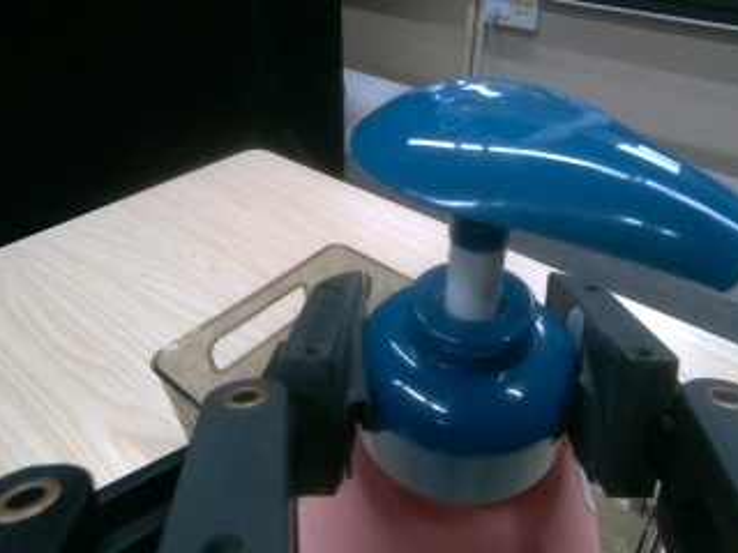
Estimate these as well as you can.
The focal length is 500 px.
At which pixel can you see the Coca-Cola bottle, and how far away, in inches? No Coca-Cola bottle in view
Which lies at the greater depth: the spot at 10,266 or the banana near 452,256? Not found
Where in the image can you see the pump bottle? 471,404
